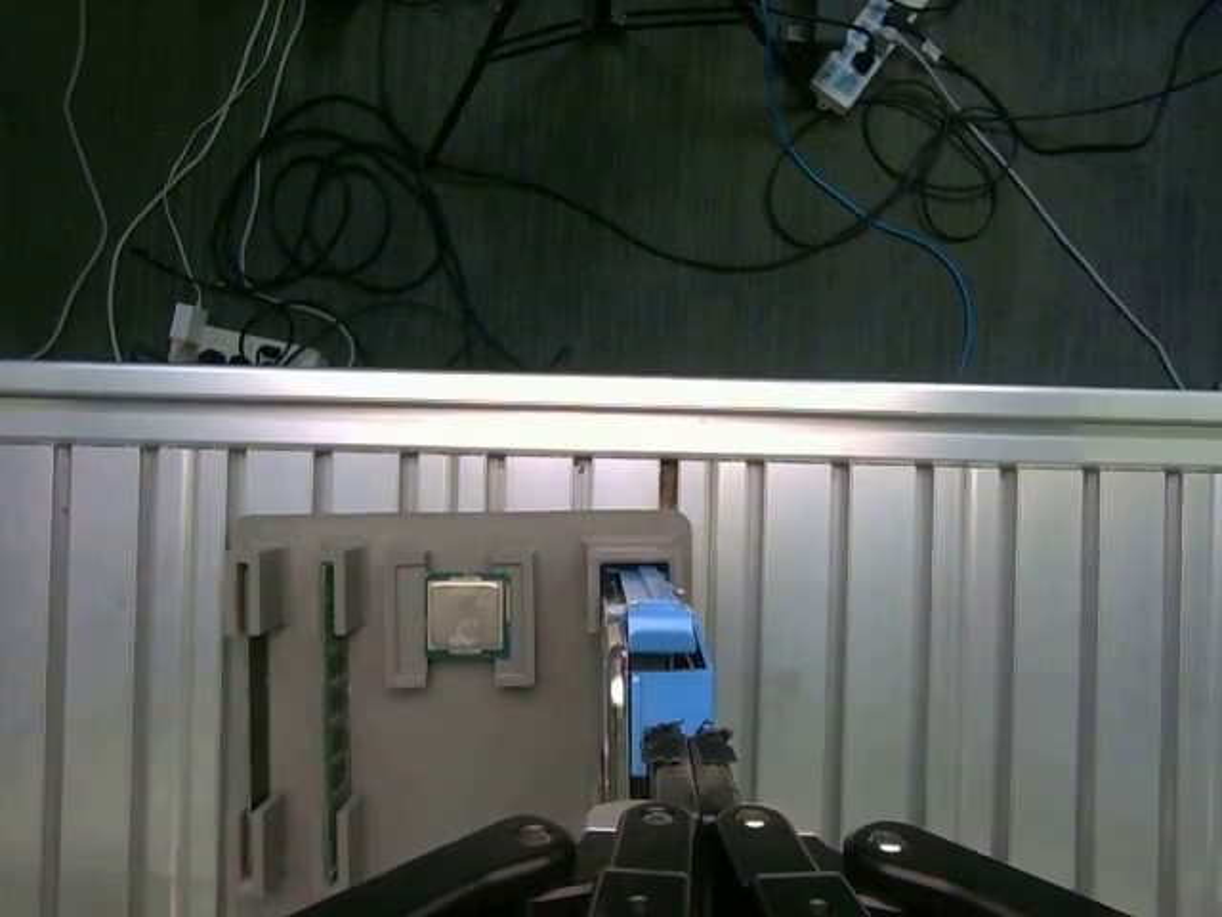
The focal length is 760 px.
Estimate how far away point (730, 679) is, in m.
0.347
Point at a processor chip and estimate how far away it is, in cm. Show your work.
Pixel: (464, 606)
Endpoints: (466, 575), (466, 656)
Size in the image = 656 − 575 = 81 px
Real size ≈ 3.5 cm
Depth = focal length × real size ÷ size in the image = 760 × 3.5 ÷ 81 = 32.8 cm
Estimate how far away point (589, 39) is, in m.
1.177
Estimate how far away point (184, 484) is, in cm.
34.3
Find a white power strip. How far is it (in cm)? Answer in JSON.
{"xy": [837, 85], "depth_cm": 116.2}
